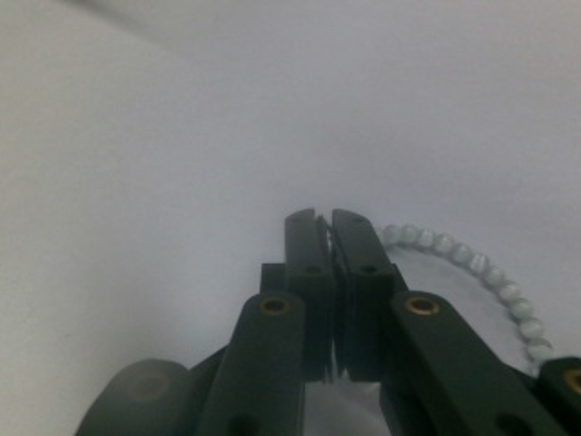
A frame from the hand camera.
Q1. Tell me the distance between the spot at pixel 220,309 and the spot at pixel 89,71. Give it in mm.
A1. About 132 millimeters.

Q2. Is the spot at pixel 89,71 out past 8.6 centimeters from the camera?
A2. yes

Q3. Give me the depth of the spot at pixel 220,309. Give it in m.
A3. About 0.119 meters from the camera.

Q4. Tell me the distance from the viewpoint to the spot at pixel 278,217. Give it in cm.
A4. Somewhere near 13.5 centimeters.

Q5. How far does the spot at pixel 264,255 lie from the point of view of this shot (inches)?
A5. 5.0 inches from the camera.

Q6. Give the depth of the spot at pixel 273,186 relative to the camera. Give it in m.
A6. 0.142 meters.

